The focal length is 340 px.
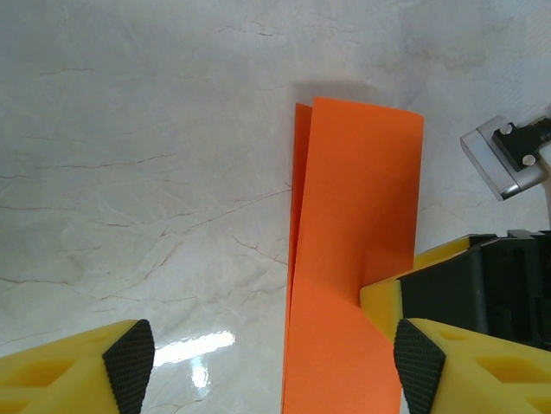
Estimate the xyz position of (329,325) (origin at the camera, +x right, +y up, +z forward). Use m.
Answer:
(0.032, -0.069, 0.197)

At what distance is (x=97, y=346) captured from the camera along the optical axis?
73mm

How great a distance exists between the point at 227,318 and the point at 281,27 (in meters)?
0.15

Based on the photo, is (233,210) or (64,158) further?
(233,210)

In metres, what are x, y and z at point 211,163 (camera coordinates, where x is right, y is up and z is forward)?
(-0.029, 0.020, 0.155)

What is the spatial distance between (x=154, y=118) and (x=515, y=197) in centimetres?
46.7

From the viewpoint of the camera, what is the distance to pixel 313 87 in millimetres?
194

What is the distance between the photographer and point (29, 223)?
112 mm

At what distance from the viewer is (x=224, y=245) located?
0.532ft

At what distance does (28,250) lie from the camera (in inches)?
4.43

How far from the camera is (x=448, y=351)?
70mm

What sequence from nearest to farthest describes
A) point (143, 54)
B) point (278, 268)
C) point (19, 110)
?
1. point (19, 110)
2. point (143, 54)
3. point (278, 268)

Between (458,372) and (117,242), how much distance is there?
118 millimetres

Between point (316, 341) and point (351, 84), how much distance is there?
0.519 feet

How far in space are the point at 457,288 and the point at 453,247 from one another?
0.09 metres

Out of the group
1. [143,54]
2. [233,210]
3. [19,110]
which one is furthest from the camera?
[233,210]

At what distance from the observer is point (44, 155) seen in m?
0.11

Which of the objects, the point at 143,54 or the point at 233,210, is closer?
the point at 143,54

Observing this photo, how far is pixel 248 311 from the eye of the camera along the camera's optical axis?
173 mm

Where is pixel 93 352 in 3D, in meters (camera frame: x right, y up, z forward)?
(-0.038, -0.031, 0.070)

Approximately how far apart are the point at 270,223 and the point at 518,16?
432 mm

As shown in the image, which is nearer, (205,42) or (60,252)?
(60,252)

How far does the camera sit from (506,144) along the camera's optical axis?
171 millimetres
